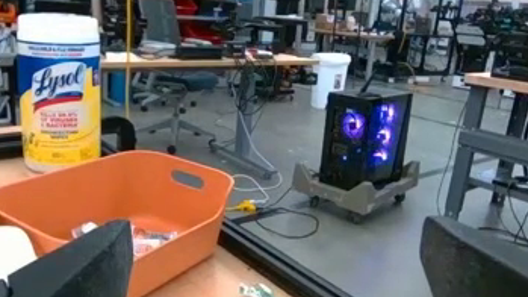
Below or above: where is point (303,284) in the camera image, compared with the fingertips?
Point (303,284) appears below the fingertips in the camera image.
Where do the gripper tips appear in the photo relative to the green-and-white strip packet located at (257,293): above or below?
In the photo, the gripper tips are above the green-and-white strip packet located at (257,293).
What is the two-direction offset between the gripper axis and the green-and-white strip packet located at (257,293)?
It's 1.6 cm to the right and 21.3 cm down in the gripper's frame.
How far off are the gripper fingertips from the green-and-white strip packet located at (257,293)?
I estimate 34.1 cm.
